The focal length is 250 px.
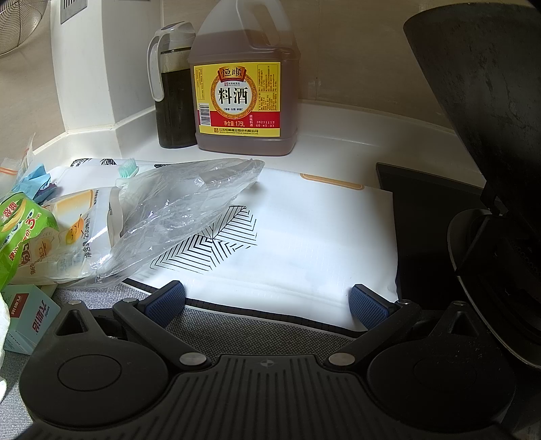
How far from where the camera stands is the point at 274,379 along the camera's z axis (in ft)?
0.16

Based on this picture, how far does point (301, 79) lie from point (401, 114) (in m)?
0.16

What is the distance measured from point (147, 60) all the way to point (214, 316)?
1.032 feet

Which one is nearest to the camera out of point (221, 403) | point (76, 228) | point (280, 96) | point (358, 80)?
point (221, 403)

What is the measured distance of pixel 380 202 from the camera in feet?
0.64

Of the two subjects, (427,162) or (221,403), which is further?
(427,162)

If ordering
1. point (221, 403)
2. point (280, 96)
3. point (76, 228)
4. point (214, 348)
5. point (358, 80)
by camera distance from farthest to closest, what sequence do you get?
point (358, 80)
point (280, 96)
point (76, 228)
point (214, 348)
point (221, 403)

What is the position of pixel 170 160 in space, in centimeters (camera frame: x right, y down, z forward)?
(-13.3, -8.8, 32.2)

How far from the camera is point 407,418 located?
33mm

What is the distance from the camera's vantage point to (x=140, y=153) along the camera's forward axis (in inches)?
13.58

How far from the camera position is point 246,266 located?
149 millimetres

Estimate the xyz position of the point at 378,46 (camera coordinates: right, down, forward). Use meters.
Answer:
(0.158, -0.255, 0.271)

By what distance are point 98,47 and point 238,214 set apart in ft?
1.06

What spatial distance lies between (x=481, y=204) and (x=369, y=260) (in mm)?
207

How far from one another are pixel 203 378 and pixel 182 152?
0.34 meters

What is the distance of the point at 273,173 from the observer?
21.8cm

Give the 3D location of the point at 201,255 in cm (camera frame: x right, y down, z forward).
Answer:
(-4.3, 1.9, 15.7)

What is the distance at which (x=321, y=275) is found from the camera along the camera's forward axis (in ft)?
0.47

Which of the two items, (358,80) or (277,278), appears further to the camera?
(358,80)

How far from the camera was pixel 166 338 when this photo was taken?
0.07 m

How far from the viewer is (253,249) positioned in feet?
0.52

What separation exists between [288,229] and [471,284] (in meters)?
0.14

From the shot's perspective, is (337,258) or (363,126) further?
(363,126)
